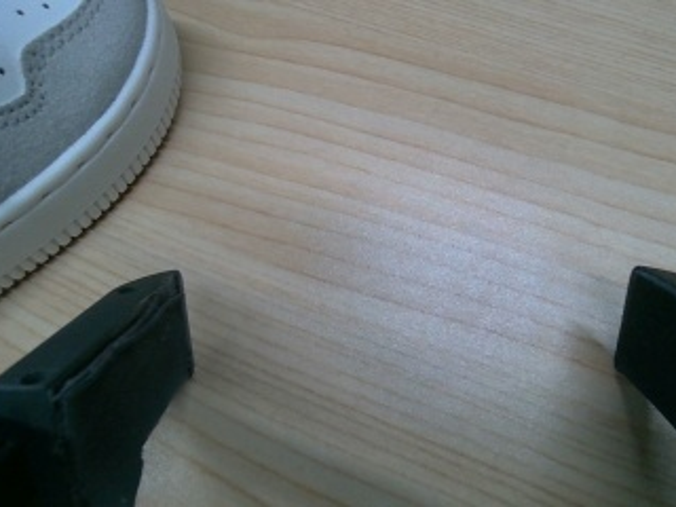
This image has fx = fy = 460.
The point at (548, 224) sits 112 millimetres from the camera.
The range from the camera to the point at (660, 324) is 72 millimetres.
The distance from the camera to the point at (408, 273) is 109 millimetres.
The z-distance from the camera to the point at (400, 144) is 126 millimetres.
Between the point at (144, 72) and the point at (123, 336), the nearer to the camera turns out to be the point at (123, 336).
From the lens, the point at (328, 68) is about 141 millimetres away.
